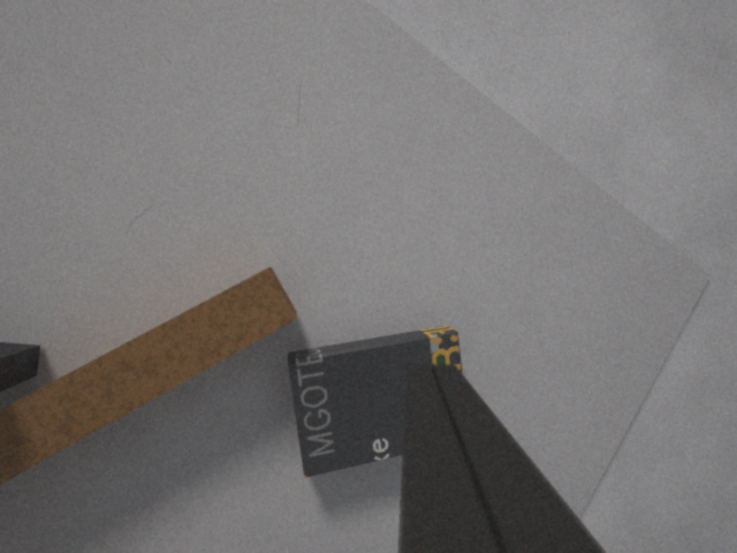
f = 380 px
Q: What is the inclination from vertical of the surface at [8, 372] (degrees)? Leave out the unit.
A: 0
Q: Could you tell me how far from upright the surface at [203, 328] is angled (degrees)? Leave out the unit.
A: 90
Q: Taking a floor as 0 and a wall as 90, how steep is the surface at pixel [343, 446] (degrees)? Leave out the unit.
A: 0
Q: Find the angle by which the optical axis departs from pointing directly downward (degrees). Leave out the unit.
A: 11
